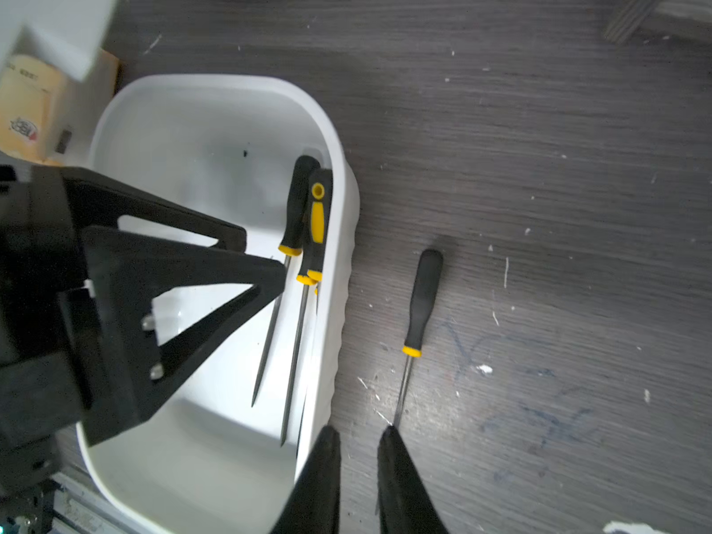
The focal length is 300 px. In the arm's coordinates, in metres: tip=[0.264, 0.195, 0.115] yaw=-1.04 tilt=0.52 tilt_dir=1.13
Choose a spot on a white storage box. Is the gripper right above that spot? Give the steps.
White storage box: pixel (203, 139)
Spot straight below the gripper: (411, 354)
Offset right in the image ≈ -0.137 m
Offset up in the image ≈ 0.127 m
Image right, in the arm's axes = (cos(yaw), sin(yaw)) = (cos(-1.04), sin(-1.04)) = (0.506, -0.862)
Image up, in the arm's axes = (-sin(yaw), cos(yaw)) = (0.862, 0.506)
Move = offset right × image right + offset up × image up = -0.137 × (0.506, -0.862) + 0.127 × (0.862, 0.506) = (0.040, 0.182) m
New position = tip + move = (0.264, 0.195) + (0.040, 0.182) = (0.304, 0.377) m
Distance to move = √(0.040² + 0.182²) = 0.186 m
Lined up (within 0.02 m)? 0.186 ≥ 0.02, so no
